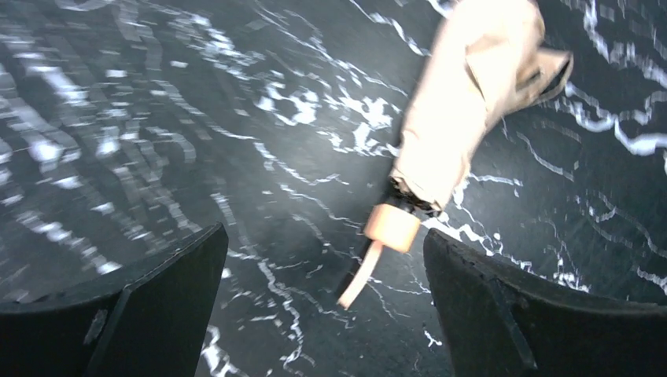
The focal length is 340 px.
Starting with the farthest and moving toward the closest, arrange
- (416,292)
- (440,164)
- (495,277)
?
(416,292) > (440,164) > (495,277)

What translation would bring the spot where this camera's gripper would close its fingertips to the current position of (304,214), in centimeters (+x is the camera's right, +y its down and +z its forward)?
(-1.5, 0.0, 10.8)

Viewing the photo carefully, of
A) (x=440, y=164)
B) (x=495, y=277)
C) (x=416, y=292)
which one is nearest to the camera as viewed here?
(x=495, y=277)

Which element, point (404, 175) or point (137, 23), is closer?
point (404, 175)

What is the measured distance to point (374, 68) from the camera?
0.26m

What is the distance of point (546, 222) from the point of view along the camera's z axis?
25.5 centimetres

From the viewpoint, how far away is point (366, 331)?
0.26 meters

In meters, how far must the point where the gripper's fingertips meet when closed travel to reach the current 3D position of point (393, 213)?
0.07

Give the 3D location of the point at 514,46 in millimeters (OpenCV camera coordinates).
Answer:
(113, -88, 204)

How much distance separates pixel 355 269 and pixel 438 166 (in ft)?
0.33

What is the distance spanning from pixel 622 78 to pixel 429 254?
0.807 ft

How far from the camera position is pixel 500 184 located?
0.840 feet

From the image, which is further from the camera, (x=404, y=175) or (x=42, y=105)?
(x=42, y=105)

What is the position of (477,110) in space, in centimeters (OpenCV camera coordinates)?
(9.0, -4.9, 20.5)

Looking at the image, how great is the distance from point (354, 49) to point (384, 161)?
89mm

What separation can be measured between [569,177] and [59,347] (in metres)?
0.31

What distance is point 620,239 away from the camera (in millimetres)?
255

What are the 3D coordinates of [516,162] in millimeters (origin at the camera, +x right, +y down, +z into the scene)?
(143, -22, 256)

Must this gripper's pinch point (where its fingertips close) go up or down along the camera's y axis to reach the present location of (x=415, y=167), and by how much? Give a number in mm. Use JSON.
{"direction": "up", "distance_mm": 32}

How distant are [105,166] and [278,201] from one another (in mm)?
137

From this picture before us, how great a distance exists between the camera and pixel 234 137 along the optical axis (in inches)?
10.17

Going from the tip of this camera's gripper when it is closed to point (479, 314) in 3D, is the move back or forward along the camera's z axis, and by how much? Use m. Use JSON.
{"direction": "back", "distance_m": 0.057}

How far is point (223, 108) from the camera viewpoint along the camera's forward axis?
0.26 metres

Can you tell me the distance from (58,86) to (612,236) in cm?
44.0

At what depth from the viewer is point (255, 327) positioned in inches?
10.09

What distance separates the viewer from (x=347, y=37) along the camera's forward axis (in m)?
0.26

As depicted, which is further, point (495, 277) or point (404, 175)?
point (404, 175)
